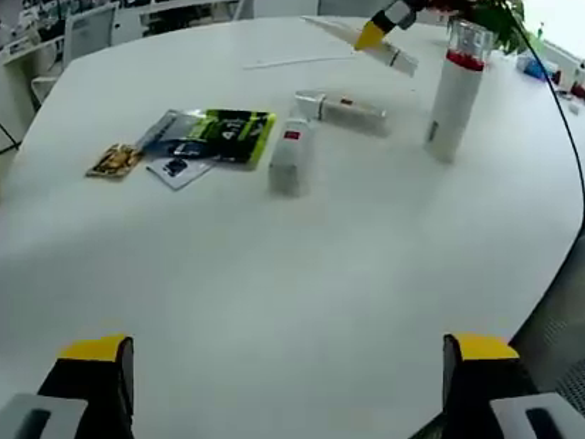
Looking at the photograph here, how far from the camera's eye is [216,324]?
0.629 feet

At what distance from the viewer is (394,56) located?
1.129 feet

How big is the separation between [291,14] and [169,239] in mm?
3286

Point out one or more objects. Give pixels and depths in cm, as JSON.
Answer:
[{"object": "small gold packet", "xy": [117, 161], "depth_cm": 30.9}, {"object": "plant", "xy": [507, 10], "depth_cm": 63.2}, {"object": "tube", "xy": [399, 57], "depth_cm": 34.5}]

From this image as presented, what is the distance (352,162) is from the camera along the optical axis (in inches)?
12.65

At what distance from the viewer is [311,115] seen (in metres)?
0.386

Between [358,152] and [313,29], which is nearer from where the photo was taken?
[358,152]

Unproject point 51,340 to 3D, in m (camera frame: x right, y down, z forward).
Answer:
(-0.184, 0.096, 0.163)

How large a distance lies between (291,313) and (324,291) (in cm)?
2.9

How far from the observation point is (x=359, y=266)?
0.229m

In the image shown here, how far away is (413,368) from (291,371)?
0.080 metres

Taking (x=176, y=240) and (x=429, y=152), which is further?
(x=429, y=152)

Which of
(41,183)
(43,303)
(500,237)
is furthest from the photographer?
(41,183)

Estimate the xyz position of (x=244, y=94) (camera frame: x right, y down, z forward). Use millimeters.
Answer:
(-74, -194, 438)

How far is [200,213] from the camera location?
262mm

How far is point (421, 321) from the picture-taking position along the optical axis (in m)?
0.195

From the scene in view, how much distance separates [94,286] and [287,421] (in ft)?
0.580

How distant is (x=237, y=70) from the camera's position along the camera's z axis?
1.709 feet
